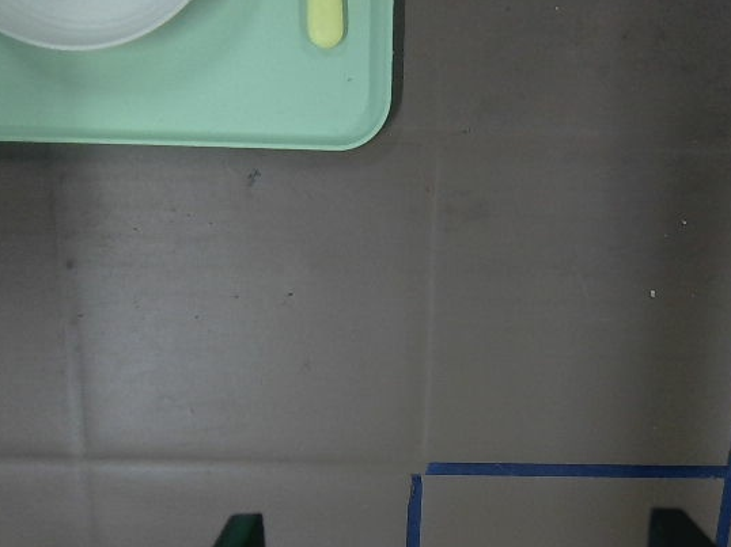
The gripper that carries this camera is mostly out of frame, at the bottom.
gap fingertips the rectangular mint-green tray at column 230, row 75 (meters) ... 0.34
